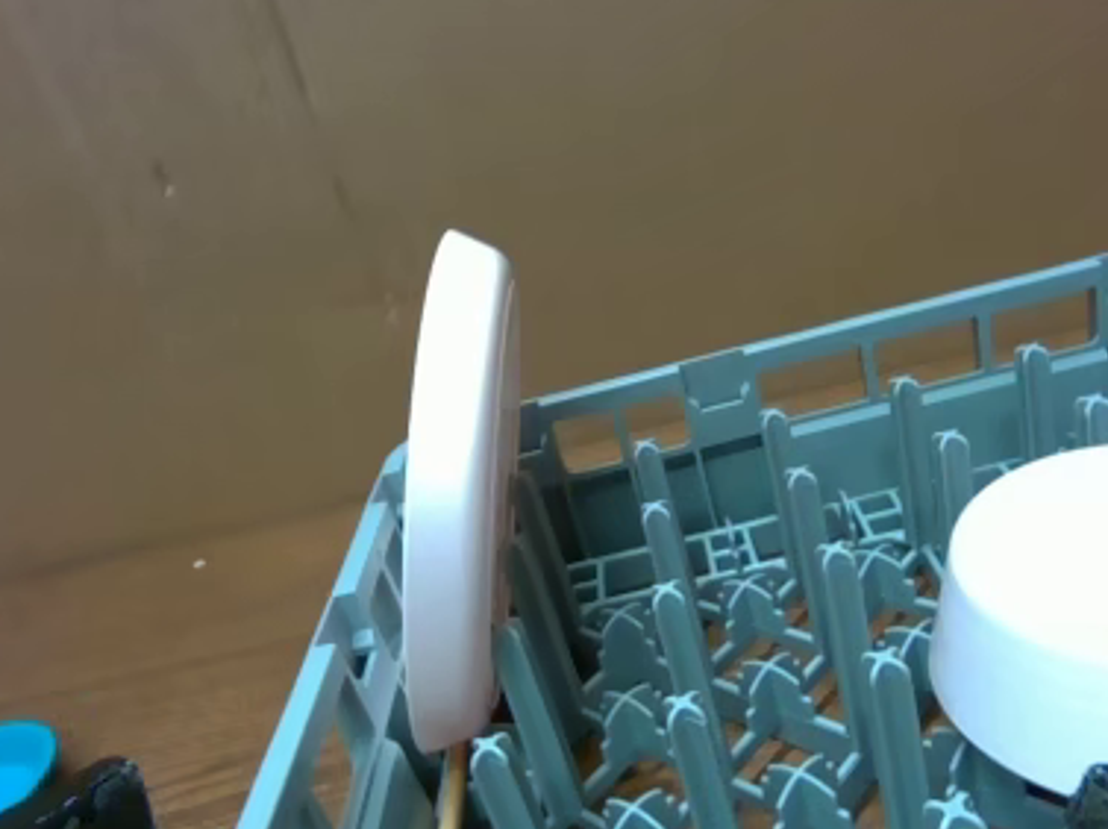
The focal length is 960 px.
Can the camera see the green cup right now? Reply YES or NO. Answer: NO
